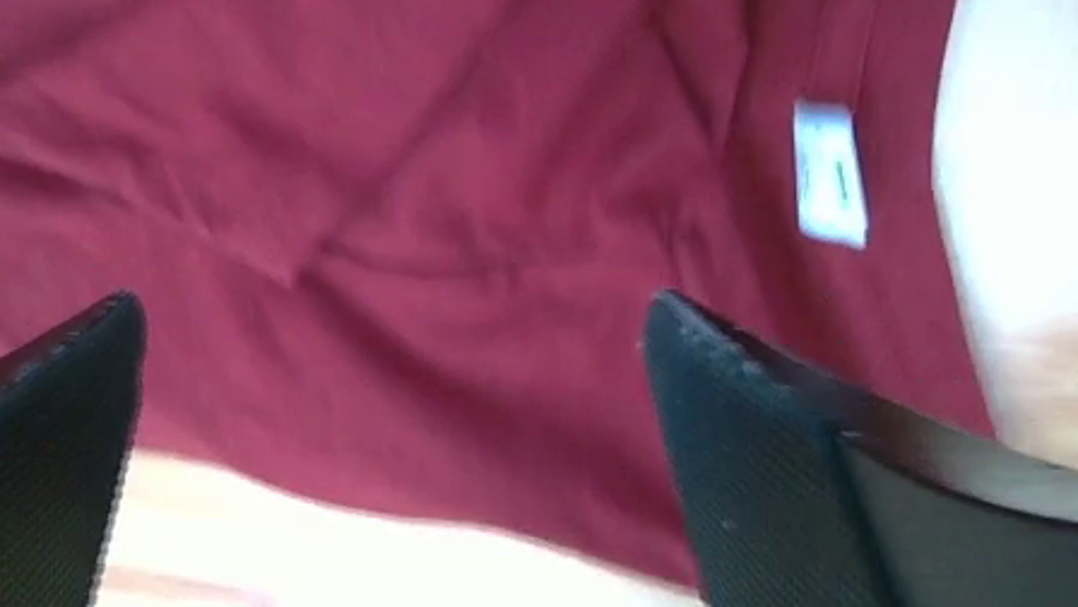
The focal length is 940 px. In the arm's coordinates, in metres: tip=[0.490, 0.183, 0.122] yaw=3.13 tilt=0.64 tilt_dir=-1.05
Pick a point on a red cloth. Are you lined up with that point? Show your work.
Red cloth: at (378, 20)
Where the gripper would land if lowered straight down: (530, 155)
Error right in the image ≈ -0.038 m
Error up in the image ≈ 0.032 m
Image right, in the arm's axes = (cos(yaw), sin(yaw)) = (cos(3.13), sin(3.13)) = (-1.000, 0.012)
Image up, in the arm's axes = (-sin(yaw), cos(yaw)) = (-0.012, -1.000)
Move = error right × image right + error up × image up = -0.038 × (-1.000, 0.012) + 0.032 × (-0.012, -1.000) = (0.038, -0.032) m
New position = tip + move = (0.490, 0.183) + (0.038, -0.032) = (0.528, 0.151) m
Distance to move = √(0.038² + (-0.032)²) = 0.050 m
Lined up (within 0.02 m)? 0.050 ≥ 0.02, so no
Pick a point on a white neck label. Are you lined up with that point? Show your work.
White neck label: at (833, 208)
Where the gripper would land if lowered straight down: (530, 155)
Error right in the image ≈ 0.070 m
Error up in the image ≈ -0.005 m
Image right, in the arm's axes = (cos(yaw), sin(yaw)) = (cos(3.13), sin(3.13)) = (-1.000, 0.012)
Image up, in the arm's axes = (-sin(yaw), cos(yaw)) = (-0.012, -1.000)
Move = error right × image right + error up × image up = 0.070 × (-1.000, 0.012) + (-0.005) × (-0.012, -1.000) = (-0.070, 0.006) m
New position = tip + move = (0.490, 0.183) + (-0.070, 0.006) = (0.420, 0.189) m
Distance to move = √((-0.070)² + 0.006²) = 0.070 m
Lined up (within 0.02 m)? 0.070 ≥ 0.02, so no
